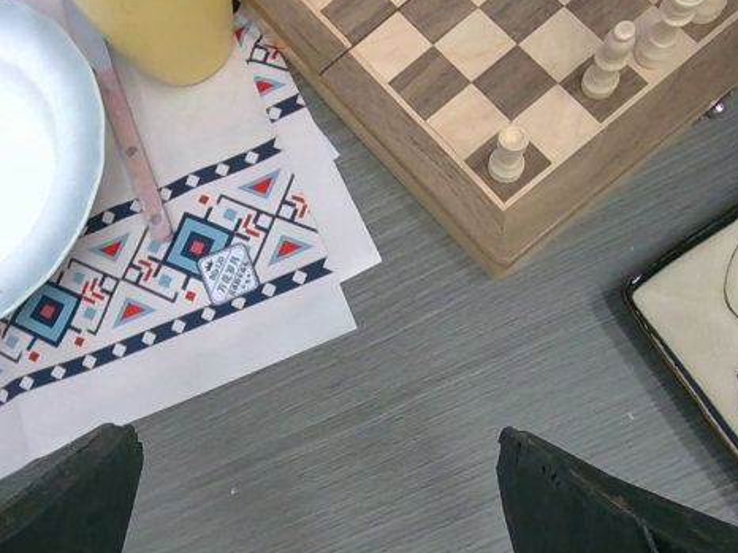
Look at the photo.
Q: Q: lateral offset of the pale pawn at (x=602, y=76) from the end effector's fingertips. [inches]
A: For the pale pawn at (x=602, y=76): 5.3in right.
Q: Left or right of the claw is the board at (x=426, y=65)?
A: The answer is right.
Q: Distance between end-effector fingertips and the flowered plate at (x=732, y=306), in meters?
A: Close to 0.244m.
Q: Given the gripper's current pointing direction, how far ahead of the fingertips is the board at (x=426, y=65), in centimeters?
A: 24.1cm from the fingertips.
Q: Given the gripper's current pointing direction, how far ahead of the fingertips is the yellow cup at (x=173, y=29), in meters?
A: It's 0.249m.
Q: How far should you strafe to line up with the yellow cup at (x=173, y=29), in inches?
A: Something like 2.9in left.
